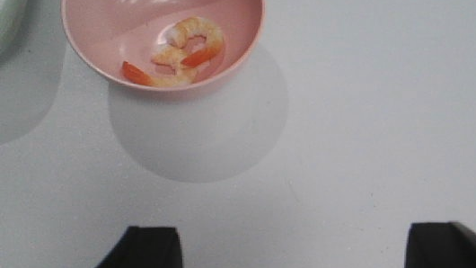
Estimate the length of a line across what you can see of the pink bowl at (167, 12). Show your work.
Actual size: about 13.2 cm
Opposite edges: (62, 12), (263, 12)
Apparent size = 263 - 62 = 201 px
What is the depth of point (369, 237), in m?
0.318
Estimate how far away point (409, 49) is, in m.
0.384
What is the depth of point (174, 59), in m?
0.337
